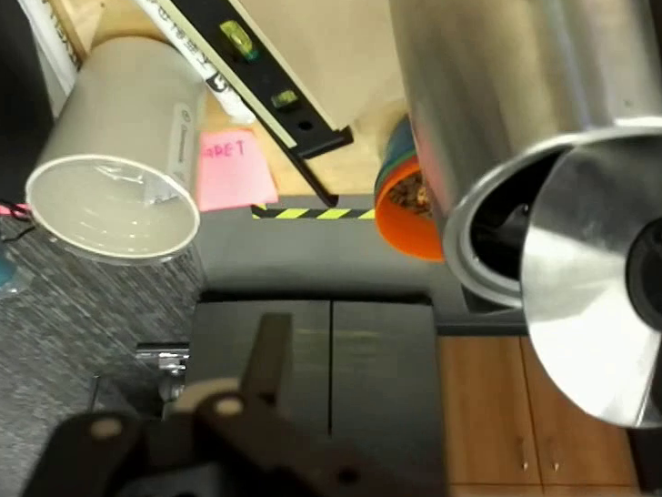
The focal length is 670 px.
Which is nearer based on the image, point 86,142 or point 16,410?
point 86,142

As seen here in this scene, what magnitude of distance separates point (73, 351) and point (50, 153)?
2619mm

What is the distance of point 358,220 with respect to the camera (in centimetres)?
229.3

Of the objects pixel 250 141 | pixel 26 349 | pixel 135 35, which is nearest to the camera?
pixel 135 35

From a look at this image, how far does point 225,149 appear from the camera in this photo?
0.53 m

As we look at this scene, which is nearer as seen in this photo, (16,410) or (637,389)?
(637,389)

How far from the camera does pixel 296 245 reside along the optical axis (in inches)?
95.30

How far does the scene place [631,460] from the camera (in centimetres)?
244.3

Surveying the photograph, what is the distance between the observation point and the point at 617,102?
20.0 cm

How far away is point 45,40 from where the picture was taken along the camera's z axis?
17.14 inches

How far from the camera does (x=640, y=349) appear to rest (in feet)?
0.69

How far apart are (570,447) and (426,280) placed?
836 millimetres

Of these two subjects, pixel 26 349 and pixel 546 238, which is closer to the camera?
pixel 546 238

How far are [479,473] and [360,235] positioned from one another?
0.99m

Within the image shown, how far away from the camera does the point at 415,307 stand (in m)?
2.74

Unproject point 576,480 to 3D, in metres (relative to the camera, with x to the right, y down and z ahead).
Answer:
(0.903, 0.853, 2.402)

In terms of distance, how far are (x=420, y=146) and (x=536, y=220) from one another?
0.282ft

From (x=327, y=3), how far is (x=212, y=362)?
90.04 inches

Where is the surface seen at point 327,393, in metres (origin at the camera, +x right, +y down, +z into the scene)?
(-0.012, 0.561, 2.559)

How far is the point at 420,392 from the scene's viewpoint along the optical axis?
257.1 centimetres

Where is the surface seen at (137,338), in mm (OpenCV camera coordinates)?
(-795, 370, 2768)

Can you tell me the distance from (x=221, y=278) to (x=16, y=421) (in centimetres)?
150.6

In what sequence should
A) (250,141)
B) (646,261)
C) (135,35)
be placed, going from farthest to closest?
(250,141)
(135,35)
(646,261)
